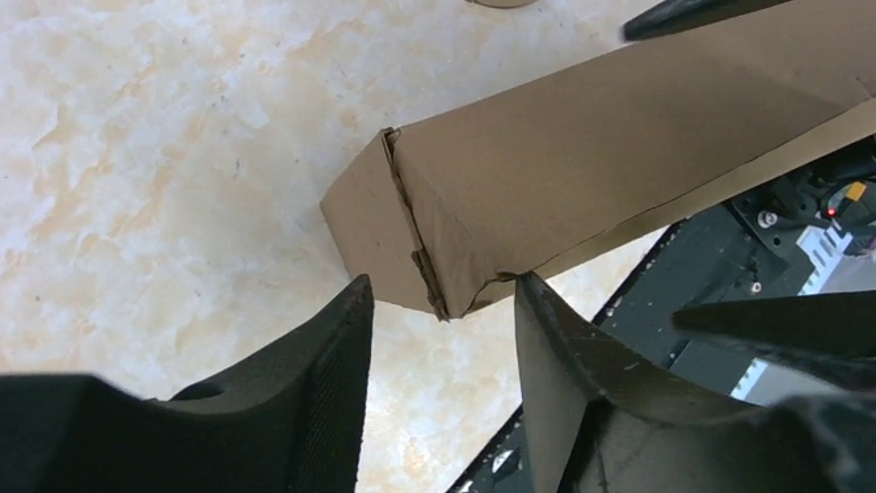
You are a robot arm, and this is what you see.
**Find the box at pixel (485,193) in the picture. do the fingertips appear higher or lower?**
lower

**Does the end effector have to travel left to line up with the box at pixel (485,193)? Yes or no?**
no

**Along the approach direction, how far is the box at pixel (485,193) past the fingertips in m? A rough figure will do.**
approx. 0.02 metres

